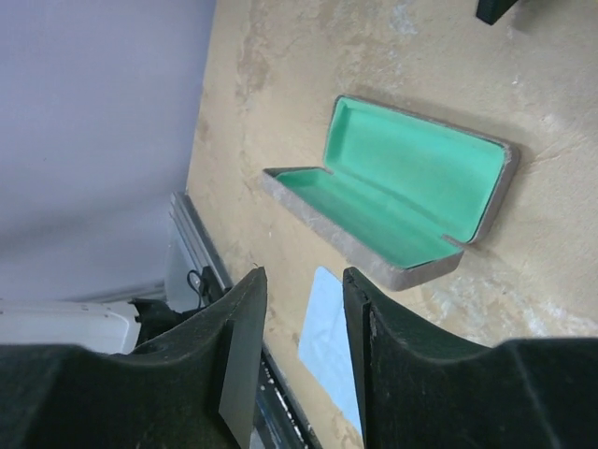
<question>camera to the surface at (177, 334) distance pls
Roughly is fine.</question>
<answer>That's 9 cm.</answer>
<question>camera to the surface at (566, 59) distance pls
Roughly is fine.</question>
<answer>That's 19 cm.</answer>
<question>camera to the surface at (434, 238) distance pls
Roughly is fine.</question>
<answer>That's 26 cm.</answer>
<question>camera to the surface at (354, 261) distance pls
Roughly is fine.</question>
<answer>That's 23 cm.</answer>
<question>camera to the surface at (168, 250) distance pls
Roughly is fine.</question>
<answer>That's 83 cm.</answer>
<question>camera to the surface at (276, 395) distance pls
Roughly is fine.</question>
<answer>That's 51 cm.</answer>
